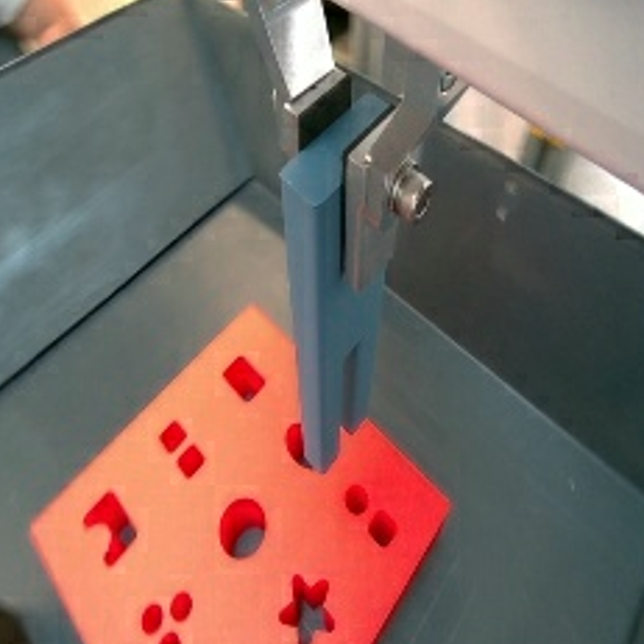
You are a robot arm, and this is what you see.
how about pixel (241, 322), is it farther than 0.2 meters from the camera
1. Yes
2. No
1. Yes
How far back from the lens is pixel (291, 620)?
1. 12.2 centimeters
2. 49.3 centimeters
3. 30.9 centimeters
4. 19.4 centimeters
3. 30.9 centimeters
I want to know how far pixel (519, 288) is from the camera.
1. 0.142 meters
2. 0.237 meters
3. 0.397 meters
3. 0.397 meters
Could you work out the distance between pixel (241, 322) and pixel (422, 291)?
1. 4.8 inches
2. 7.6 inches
2. 7.6 inches
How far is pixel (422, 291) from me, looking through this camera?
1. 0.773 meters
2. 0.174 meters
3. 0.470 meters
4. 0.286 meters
3. 0.470 meters
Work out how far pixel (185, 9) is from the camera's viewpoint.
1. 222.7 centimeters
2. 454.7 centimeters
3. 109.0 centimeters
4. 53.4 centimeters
4. 53.4 centimeters
